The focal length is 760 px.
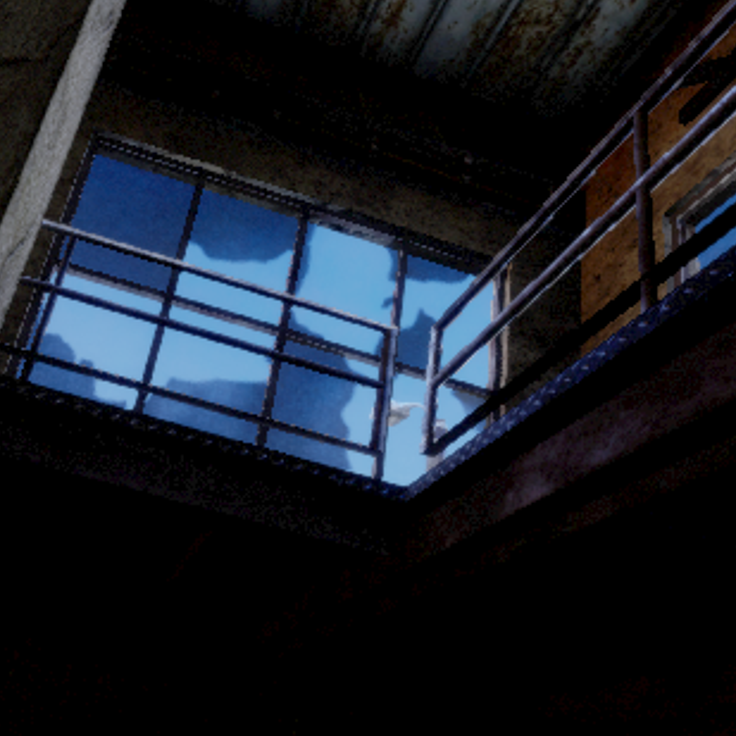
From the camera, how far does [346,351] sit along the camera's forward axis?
20.2 ft

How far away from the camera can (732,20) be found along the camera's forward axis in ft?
6.49

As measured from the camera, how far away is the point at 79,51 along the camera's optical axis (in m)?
2.52

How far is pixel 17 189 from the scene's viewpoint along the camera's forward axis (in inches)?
83.1

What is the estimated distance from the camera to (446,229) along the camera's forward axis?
7076mm

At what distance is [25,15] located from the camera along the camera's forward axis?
238cm

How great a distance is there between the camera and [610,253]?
7.09 m

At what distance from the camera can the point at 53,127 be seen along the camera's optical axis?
94.4 inches

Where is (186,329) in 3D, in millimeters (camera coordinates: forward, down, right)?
(2770, -131, -684)

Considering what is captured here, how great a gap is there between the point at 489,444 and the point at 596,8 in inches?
242

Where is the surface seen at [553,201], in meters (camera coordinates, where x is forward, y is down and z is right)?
(2.49, -0.48, 0.52)

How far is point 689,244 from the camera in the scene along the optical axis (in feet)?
5.95

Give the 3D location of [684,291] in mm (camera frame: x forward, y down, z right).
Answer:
(1727, -141, 621)
